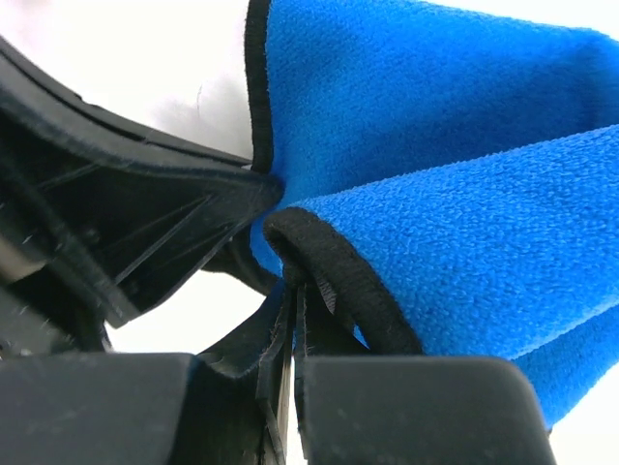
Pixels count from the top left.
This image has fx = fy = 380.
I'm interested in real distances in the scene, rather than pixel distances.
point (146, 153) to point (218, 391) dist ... 95 millimeters
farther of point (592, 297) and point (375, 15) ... Point (375, 15)
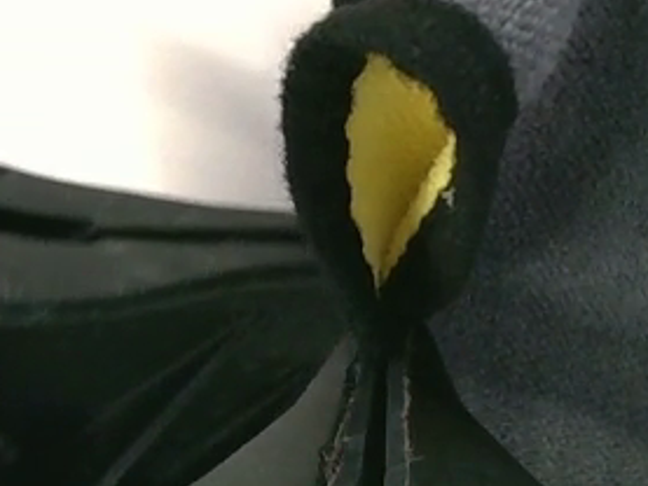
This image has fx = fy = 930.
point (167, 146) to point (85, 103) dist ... 29 millimeters
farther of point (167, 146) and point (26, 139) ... Point (26, 139)
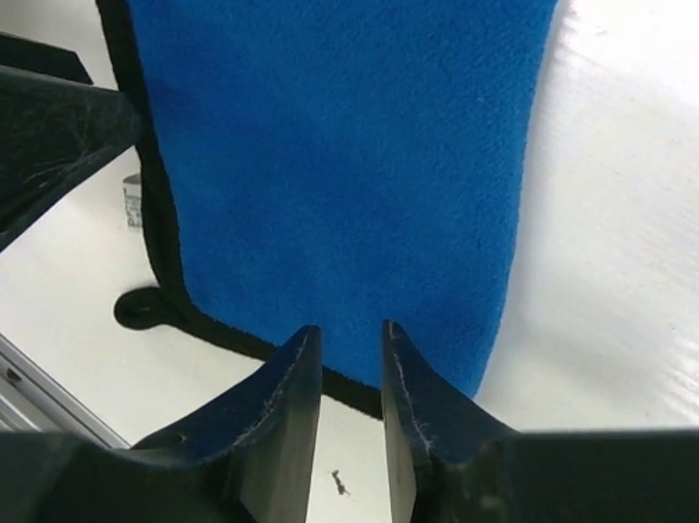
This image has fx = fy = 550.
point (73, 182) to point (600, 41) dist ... 149 millimeters
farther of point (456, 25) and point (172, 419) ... Point (172, 419)
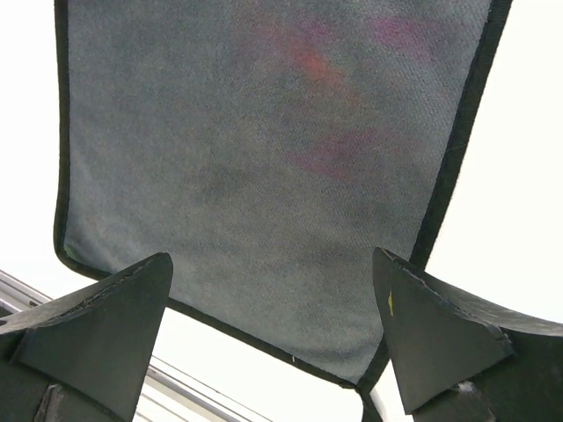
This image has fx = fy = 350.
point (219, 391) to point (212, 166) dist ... 192 millimeters
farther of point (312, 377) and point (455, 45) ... Point (312, 377)
